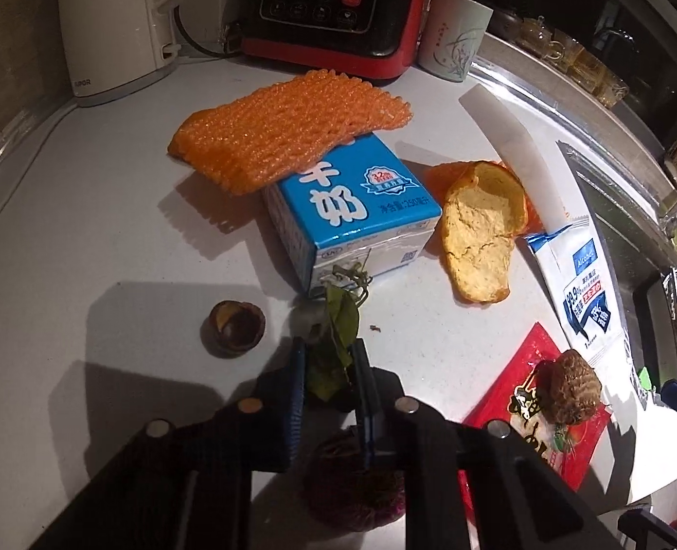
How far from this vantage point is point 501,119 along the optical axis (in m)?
0.13

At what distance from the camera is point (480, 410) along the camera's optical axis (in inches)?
5.00

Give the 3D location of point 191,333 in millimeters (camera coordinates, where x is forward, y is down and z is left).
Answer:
(125, 27, 67)

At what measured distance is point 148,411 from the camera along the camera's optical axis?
0.10 metres

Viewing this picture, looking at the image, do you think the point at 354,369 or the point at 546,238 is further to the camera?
the point at 546,238

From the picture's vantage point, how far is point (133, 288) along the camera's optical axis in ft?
0.42

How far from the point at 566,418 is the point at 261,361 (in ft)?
0.54

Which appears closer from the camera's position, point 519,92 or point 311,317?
point 311,317

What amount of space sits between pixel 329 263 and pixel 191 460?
0.09 metres

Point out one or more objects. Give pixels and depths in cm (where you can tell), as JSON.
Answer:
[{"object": "counter", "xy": [64, 264]}, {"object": "chestnut shell", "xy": [237, 327], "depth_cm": 11.9}, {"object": "green leaf scrap", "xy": [334, 346], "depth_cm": 11.2}]

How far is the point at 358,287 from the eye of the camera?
14.0 cm

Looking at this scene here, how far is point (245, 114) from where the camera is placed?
11.7 cm

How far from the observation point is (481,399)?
0.428 feet

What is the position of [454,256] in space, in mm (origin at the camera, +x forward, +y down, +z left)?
(166, -11, -68)

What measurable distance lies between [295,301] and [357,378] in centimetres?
6.1

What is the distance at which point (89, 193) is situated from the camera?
155 millimetres

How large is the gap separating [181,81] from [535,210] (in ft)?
1.17

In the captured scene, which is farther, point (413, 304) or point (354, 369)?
point (413, 304)
